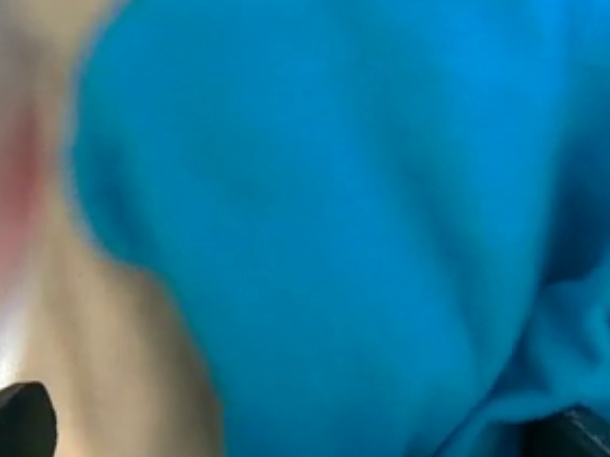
point (277, 31) z-depth: 11.4cm
depth of point (327, 70): 11.3cm
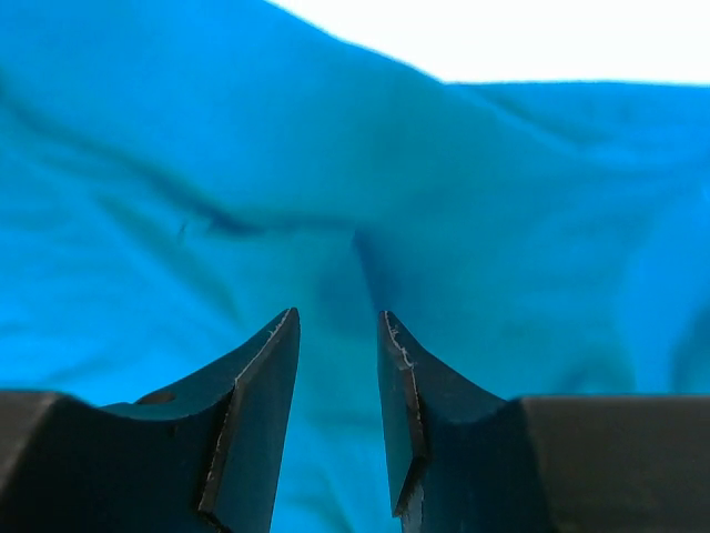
point (395, 262) z-depth: 17.9cm
depth of point (484, 81): 15.8cm
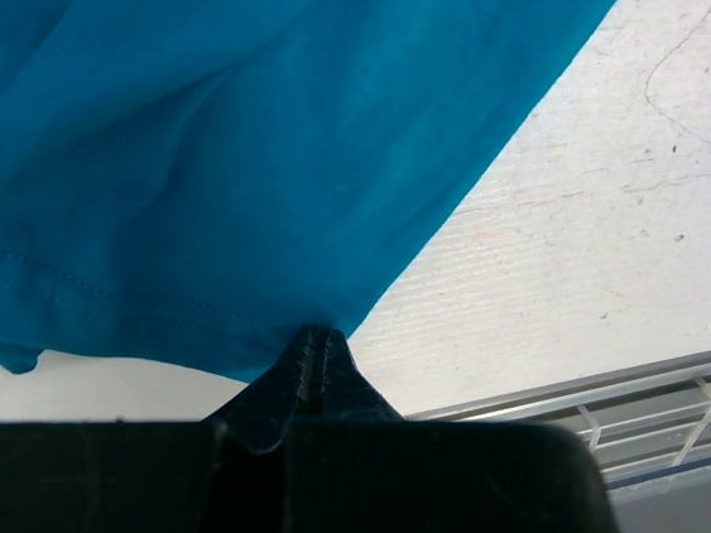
point (625, 38) z-depth: 12.4cm
depth of point (370, 4): 10.5cm
